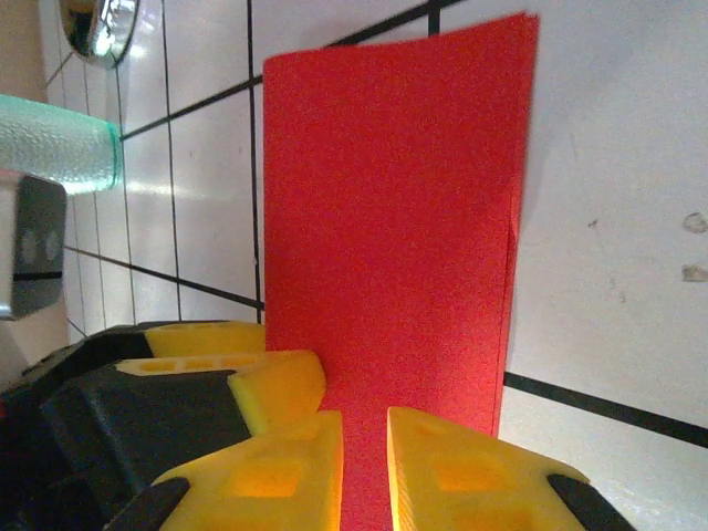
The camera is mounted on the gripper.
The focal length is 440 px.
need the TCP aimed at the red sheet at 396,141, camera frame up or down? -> up
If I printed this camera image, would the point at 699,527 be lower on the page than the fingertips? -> yes
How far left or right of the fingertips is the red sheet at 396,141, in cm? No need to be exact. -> right 1
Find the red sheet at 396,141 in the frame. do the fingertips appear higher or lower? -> lower
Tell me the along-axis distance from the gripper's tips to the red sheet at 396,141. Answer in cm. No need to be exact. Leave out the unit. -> 6
